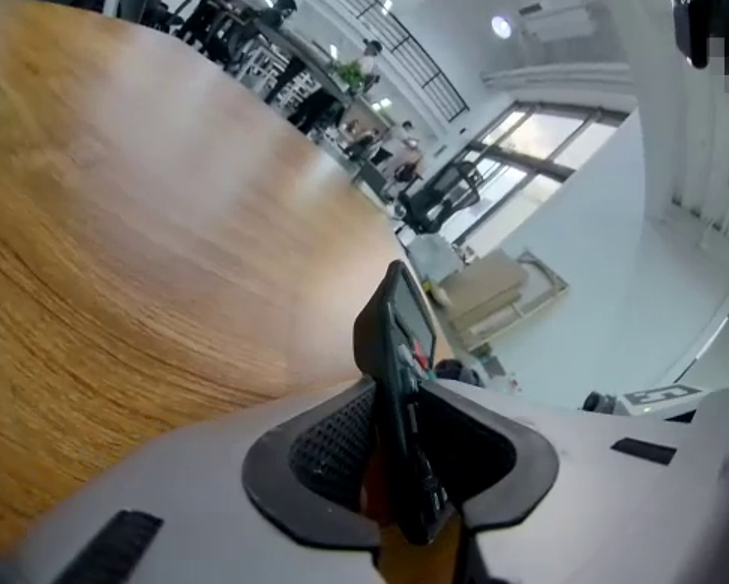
What's the distance between point [549, 102] and point [374, 105]?
A: 671 centimeters B: 1705 centimeters C: 1070 centimeters D: 421 centimeters
D
What's the distance between point [447, 89] and point [216, 337]?
A: 459 centimeters B: 1033 centimeters C: 688 centimeters
C
What's the distance between point [485, 192] and point [474, 188]?
A: 229 centimeters B: 614 centimeters C: 375 centimeters
A
Which of the two, point [447, 89] or point [474, 188], is further from the camera?
A: point [474, 188] B: point [447, 89]
B
